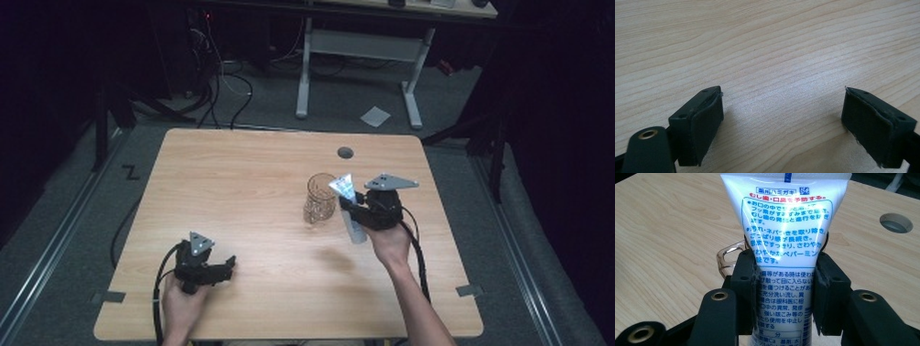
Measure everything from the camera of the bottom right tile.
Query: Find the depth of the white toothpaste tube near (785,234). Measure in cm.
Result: ~8.5 centimetres
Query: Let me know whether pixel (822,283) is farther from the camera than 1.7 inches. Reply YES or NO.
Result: YES
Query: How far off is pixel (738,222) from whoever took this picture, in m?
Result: ~0.345 metres
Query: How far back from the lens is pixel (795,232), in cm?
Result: ~8.5 centimetres
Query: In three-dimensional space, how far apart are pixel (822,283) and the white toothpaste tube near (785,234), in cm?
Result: ~2.5 centimetres
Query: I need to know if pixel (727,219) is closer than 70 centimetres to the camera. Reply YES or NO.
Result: YES
